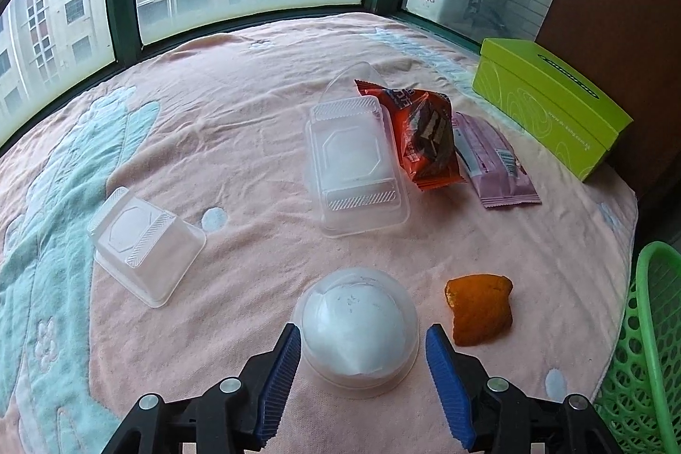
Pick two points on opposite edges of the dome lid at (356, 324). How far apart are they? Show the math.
Actual size ≈ 6.5 cm
Edge pixels: (339, 269), (377, 390)
Size in pixels = √((377 - 339)² + (390 - 269)²) = 127 px
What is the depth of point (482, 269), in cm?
18.1
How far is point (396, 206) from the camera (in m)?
0.164
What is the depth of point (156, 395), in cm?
6.4
